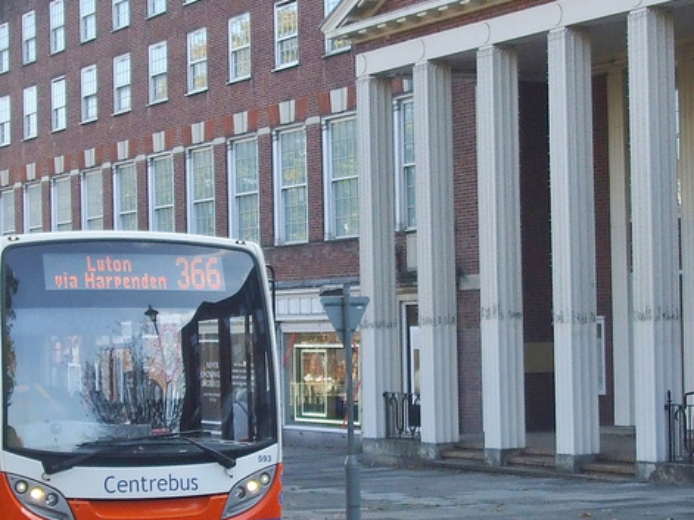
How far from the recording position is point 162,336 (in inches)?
562

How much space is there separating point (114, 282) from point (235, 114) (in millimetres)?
29874

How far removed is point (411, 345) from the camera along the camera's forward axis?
38.4 m

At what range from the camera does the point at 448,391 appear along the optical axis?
32.4 metres

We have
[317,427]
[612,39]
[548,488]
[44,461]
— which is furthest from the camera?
[317,427]

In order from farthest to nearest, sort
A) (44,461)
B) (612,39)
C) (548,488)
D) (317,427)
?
(317,427) > (612,39) > (548,488) > (44,461)

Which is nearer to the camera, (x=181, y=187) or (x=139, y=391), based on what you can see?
(x=139, y=391)

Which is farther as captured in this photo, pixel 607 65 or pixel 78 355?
pixel 607 65

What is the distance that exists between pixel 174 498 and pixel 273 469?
1043 millimetres

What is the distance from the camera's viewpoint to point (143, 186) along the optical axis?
4851cm

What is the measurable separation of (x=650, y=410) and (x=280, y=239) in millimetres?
16916

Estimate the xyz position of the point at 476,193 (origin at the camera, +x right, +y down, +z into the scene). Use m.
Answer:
(2.60, -1.34, 36.07)

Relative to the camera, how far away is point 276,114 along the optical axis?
139 ft

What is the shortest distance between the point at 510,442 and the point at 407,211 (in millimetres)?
8626

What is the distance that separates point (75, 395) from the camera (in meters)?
13.9

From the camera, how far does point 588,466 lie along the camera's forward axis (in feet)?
94.6

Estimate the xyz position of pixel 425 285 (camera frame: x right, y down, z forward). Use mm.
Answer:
(1386, 446, 31894)

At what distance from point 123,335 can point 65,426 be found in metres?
0.88

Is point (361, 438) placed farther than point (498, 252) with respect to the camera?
Yes

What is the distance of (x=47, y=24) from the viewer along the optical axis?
54.5m

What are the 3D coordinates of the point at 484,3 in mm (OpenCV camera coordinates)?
(2326, -4366, 30486)

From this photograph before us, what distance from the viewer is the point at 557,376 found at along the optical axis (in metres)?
28.7

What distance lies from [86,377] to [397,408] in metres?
20.0
